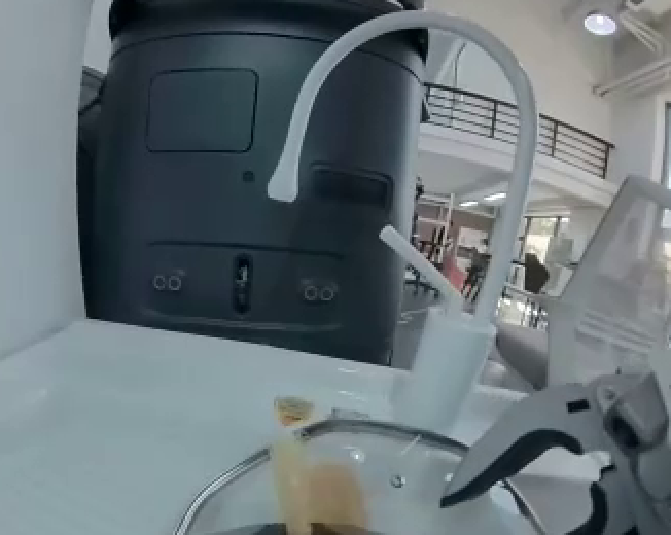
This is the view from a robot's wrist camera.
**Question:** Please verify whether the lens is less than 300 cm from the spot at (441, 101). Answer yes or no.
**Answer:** no

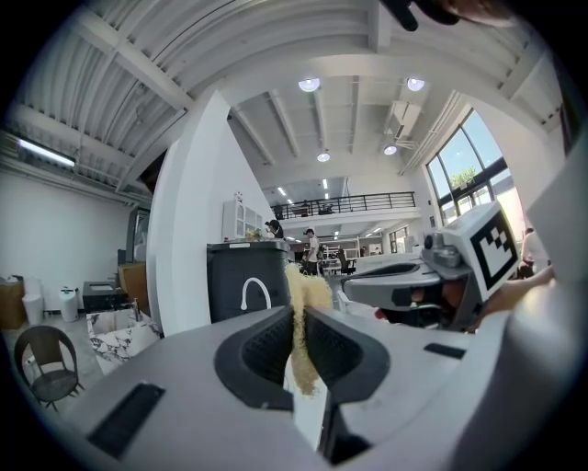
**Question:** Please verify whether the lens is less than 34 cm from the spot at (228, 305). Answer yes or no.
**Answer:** no

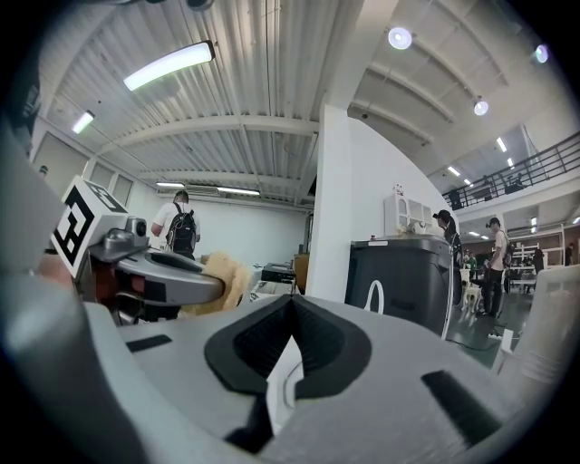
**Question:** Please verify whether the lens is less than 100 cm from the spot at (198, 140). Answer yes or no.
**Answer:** no

